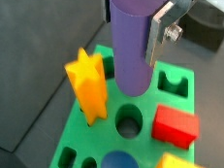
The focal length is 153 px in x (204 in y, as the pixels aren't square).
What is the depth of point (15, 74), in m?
0.317
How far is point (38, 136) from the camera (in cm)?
32.3
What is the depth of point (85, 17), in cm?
43.8
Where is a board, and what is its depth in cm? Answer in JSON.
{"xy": [79, 138], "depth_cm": 26.9}
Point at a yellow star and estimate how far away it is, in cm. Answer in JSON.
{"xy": [86, 84], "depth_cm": 21.7}
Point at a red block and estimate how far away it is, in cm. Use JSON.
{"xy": [175, 125], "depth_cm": 22.6}
